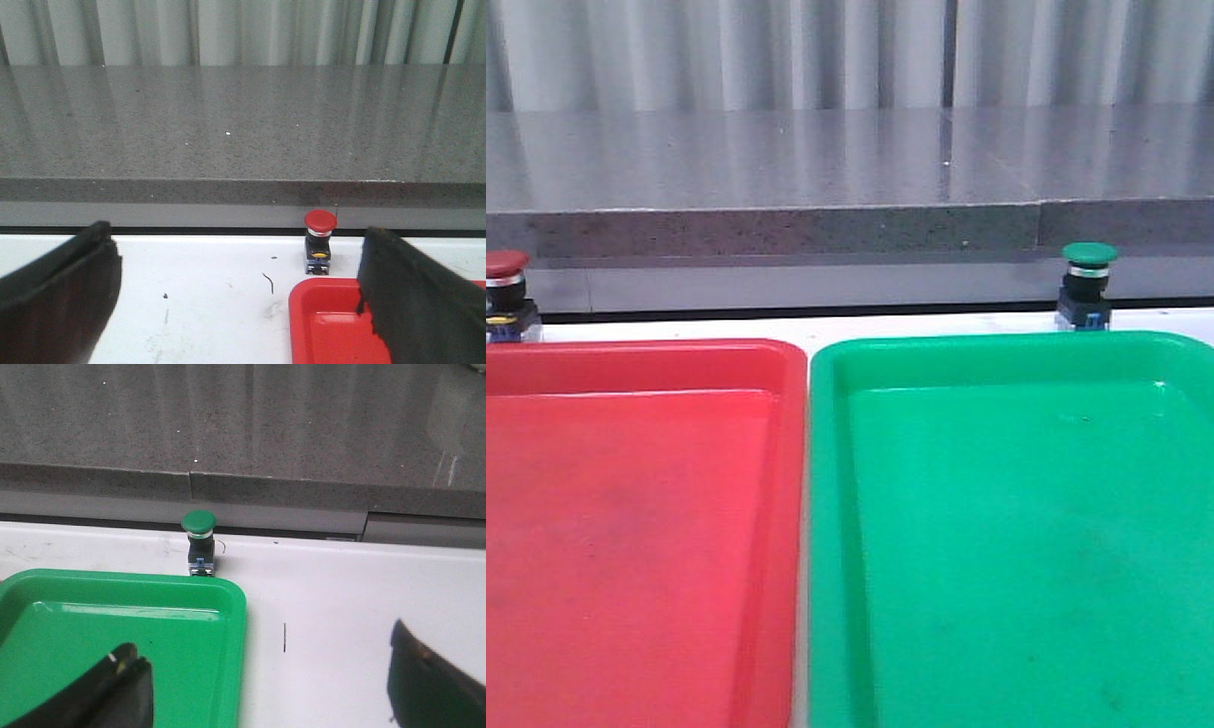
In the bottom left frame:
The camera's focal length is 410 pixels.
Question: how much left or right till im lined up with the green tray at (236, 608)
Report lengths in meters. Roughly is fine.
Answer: 0.03 m to the left

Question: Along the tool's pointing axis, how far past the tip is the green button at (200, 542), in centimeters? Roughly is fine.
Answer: 34 cm

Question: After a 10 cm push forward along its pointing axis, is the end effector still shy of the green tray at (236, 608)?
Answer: Yes

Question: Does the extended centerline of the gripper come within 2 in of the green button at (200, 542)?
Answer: No

